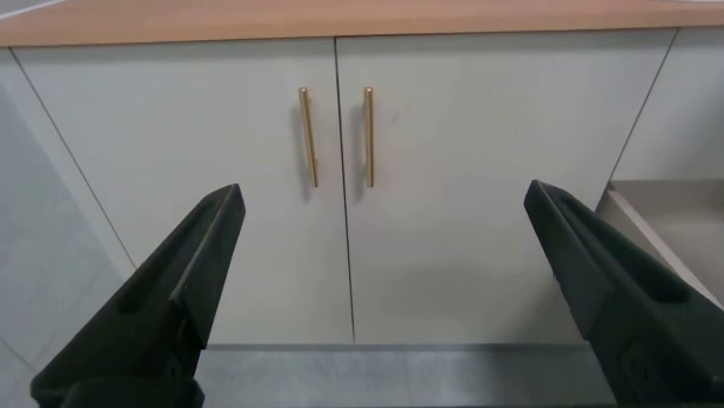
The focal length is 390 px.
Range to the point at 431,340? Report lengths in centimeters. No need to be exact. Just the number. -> 85
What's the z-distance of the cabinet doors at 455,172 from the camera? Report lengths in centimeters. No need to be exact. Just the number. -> 57
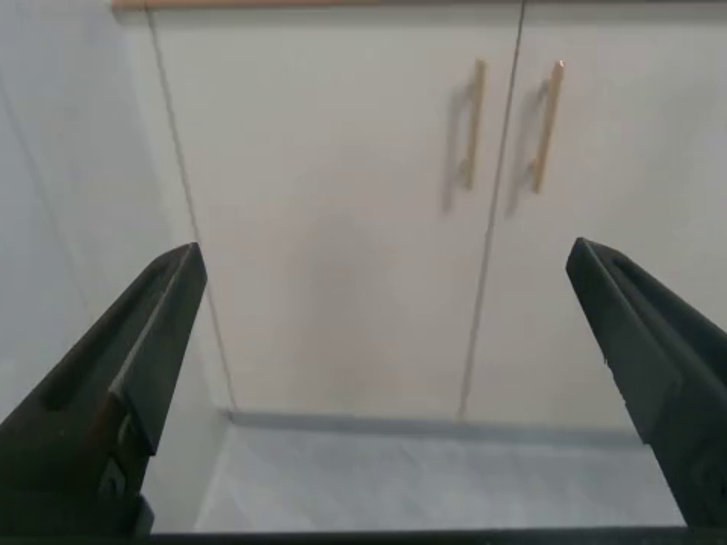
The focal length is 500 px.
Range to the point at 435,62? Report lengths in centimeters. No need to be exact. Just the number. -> 54
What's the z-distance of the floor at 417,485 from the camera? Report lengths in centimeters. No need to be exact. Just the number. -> 88
